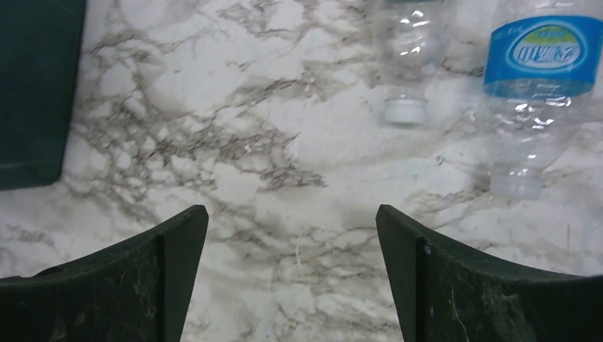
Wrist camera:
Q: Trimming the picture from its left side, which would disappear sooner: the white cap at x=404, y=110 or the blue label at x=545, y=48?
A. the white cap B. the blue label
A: A.
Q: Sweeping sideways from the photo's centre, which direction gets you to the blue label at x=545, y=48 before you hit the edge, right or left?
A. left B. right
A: B.
